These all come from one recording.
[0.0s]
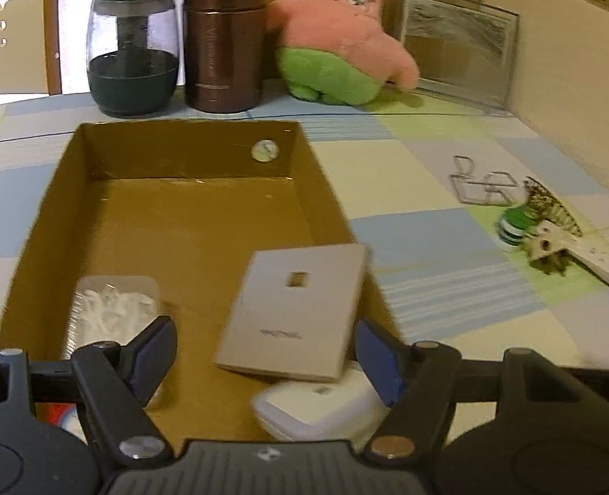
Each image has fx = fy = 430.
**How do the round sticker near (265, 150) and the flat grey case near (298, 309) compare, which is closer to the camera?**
the flat grey case

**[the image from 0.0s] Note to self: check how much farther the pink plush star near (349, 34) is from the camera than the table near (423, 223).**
3.8 inches

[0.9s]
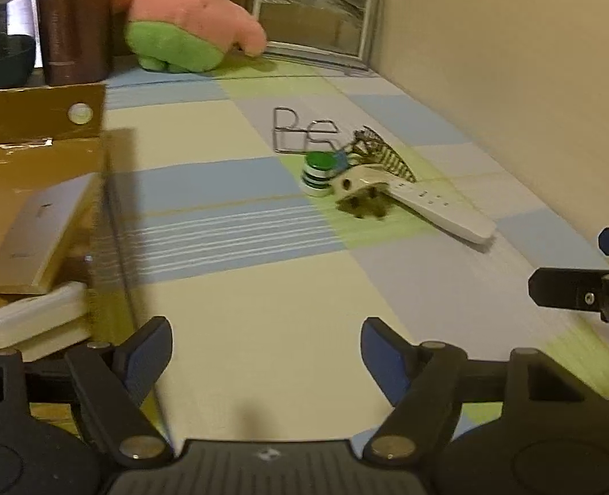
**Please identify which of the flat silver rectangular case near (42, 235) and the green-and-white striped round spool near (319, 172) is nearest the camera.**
the flat silver rectangular case

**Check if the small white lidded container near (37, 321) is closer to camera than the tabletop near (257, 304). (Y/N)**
Y

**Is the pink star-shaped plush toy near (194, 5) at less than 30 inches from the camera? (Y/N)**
Y

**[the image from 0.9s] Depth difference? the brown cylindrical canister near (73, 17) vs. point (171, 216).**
4.0 inches

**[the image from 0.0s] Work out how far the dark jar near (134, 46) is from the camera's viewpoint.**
18.0 inches

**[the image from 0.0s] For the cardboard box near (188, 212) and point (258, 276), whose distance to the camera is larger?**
the cardboard box near (188, 212)

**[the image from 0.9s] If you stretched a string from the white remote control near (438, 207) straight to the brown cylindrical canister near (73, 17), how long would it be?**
19.9 inches

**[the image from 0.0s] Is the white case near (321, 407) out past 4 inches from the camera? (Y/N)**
Y

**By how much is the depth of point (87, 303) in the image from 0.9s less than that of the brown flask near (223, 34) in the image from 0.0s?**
10.7 inches

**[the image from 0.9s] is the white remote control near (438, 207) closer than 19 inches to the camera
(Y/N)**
Y

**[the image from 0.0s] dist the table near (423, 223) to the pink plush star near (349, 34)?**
10.8 inches

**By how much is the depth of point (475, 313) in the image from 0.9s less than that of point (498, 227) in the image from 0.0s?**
3.8 inches

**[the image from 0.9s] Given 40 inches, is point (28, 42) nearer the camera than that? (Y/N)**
Y

